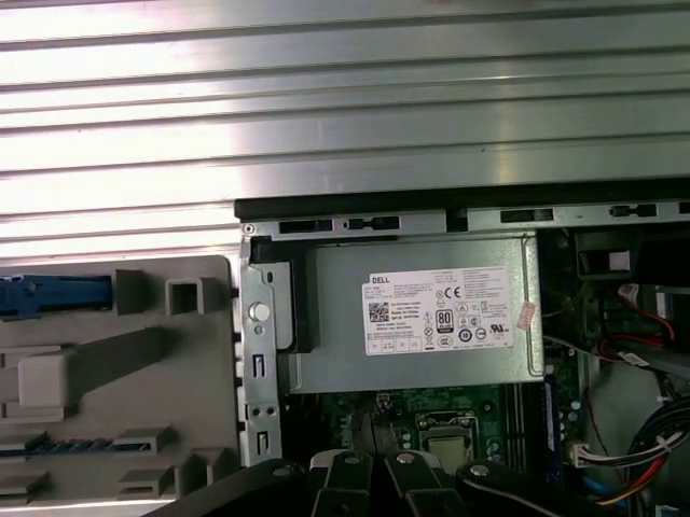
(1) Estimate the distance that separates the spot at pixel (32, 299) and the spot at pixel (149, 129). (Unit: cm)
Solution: The distance is about 19.5cm.
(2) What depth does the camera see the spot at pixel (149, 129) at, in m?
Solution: It's roughly 0.386m from the lens.
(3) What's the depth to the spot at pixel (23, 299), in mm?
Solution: 246mm or so.
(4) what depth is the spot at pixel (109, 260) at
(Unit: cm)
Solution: Roughly 38.3cm from the viewpoint.
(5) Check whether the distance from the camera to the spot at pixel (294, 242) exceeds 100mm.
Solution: yes
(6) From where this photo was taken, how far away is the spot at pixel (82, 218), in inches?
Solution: Depth: 15.2in.
